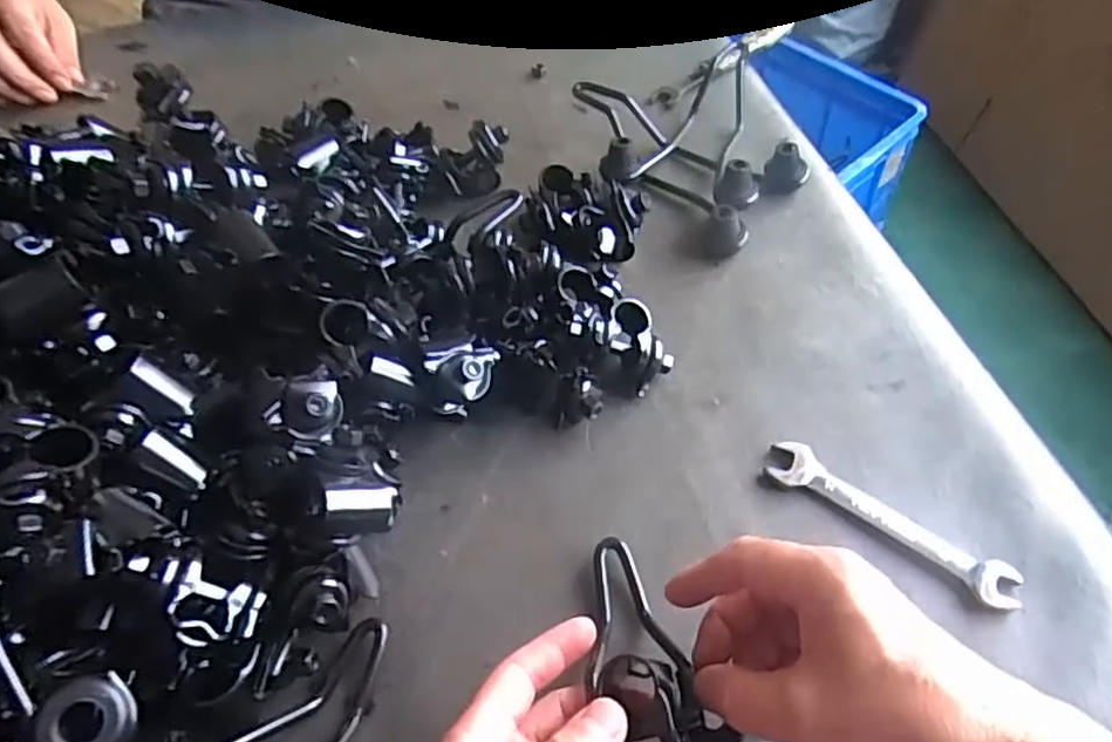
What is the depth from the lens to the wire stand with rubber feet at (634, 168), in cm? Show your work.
Edges: (730, 44), (730, 258)
True span across the line of sight: about 17.1 cm
Span in pixels = 258 - 44 = 214 px
Focal length: about 740 px
Depth = focal length * true span / span in pixels = 740 * 17.1 / 214 = 59.1 cm
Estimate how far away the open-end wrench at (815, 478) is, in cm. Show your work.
Edges: (771, 453), (1015, 595)
True span across the line of sight: about 15.6 cm
Span in pixels = sqrt((1015 - 771)^2 + (595 - 453)^2) = 282 px
Depth = focal length * true span / span in pixels = 740 * 15.6 / 282 = 40.9 cm
